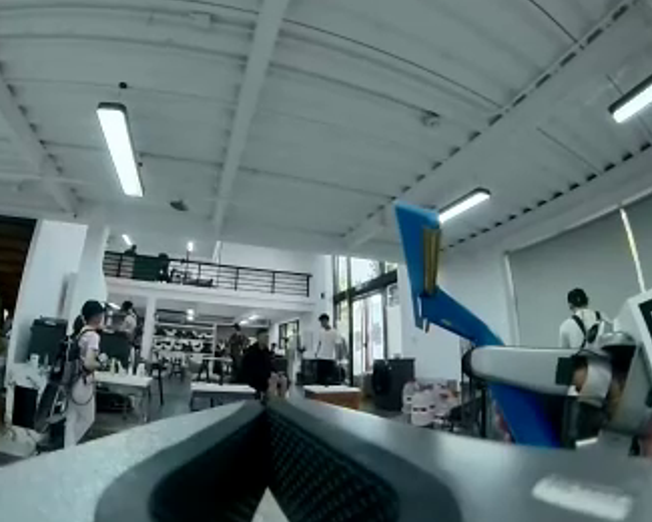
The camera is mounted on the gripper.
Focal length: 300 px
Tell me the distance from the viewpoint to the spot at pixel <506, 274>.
About 4.4 metres.
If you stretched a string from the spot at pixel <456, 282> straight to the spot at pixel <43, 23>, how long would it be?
About 5.9 metres.
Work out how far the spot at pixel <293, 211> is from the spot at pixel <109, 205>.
About 2.4 metres.
